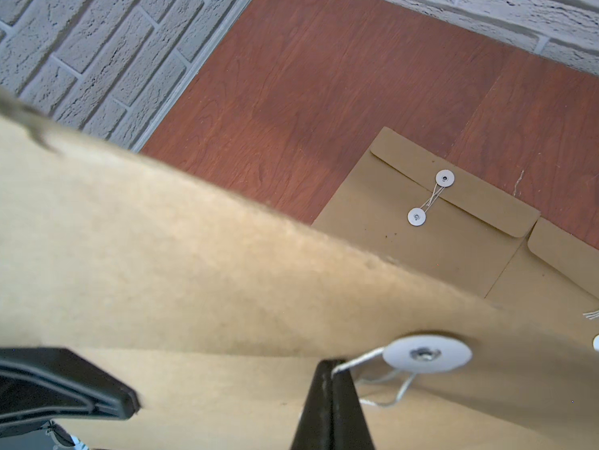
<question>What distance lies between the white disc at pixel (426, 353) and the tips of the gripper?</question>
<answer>Around 3.3 cm to the white disc at pixel (426, 353).</answer>
